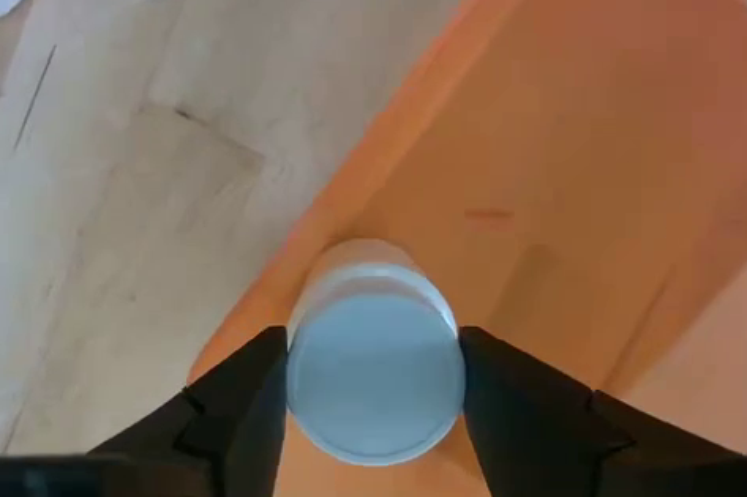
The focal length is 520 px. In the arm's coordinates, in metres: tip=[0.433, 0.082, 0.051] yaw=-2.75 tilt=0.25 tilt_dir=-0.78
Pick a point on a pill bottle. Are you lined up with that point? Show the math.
Pill bottle: pixel (375, 373)
Spot straight below the gripper: (384, 356)
Gap right in the image: about -0.002 m
Gap up in the image: about -0.001 m
Image right, in the arm's axes = (cos(yaw), sin(yaw)) = (cos(-2.75), sin(-2.75)) = (-0.924, -0.382)
Image up, in the arm's axes = (-sin(yaw), cos(yaw)) = (0.382, -0.924)
Move = gap right * image right + gap up * image up = -0.002 * (-0.924, -0.382) + (-0.001) * (0.382, -0.924) = (0.001, 0.002) m
Target = tip + move = (0.433, 0.082) + (0.001, 0.002) = (0.434, 0.084) m
Length of the move = sqrt(0.001^2 + 0.002^2) = 0.002 m
Lined up (within 0.02 m)? 0.002 < 0.02, so yes
